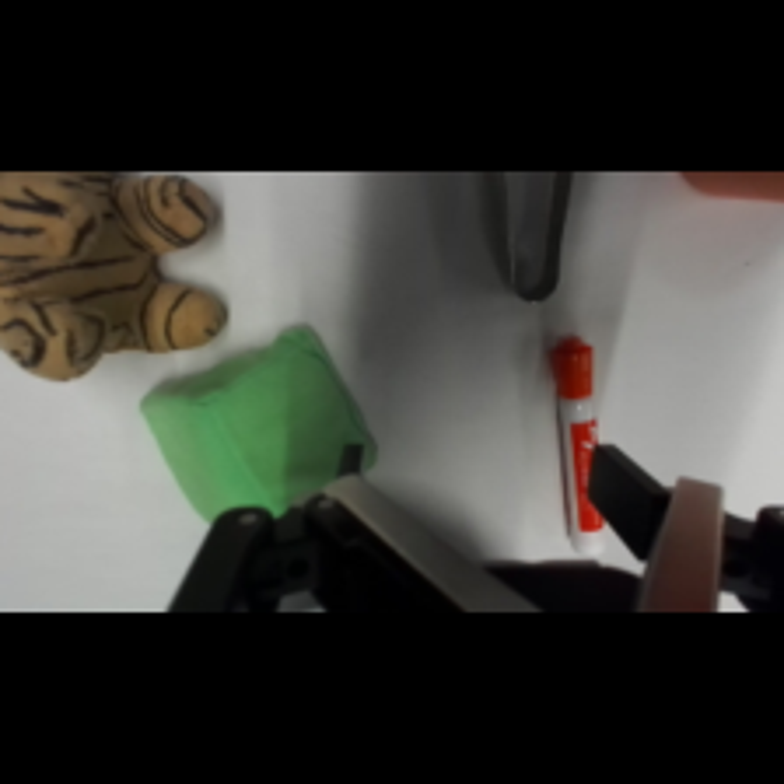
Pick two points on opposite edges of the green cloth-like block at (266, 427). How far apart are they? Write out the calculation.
Actual size ≈ 9.3 cm
Edges: (176, 473), (345, 388)
Size in pixels = √((345 − 176)² + (473 − 388)²) = 189 px
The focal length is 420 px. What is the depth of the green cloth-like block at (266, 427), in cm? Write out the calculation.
Depth = focal length × actual size / size in pixels = 420 × 9.3 / 189 = 20.7 cm
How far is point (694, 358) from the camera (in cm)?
22.0
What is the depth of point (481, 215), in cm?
19.7
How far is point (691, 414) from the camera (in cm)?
23.0
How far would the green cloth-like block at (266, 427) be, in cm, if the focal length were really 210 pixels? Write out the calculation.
Depth = focal length × actual size / size in pixels = 210 × 9.3 / 189 = 10.3 cm
